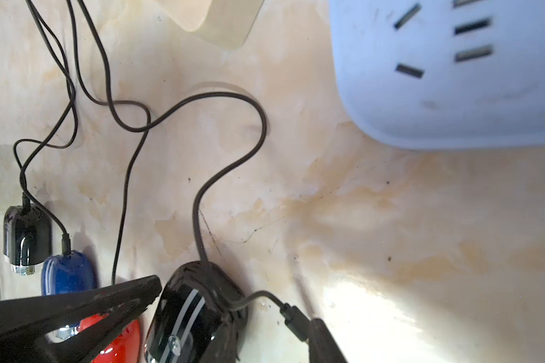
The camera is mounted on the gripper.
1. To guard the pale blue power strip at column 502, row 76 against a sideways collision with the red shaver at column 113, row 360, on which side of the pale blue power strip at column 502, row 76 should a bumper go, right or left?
left
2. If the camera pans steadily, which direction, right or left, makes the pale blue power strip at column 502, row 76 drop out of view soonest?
left
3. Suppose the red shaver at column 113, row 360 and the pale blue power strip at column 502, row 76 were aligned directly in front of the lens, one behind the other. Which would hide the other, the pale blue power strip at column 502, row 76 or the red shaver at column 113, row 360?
the pale blue power strip
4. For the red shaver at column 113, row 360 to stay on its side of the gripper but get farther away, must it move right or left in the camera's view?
left
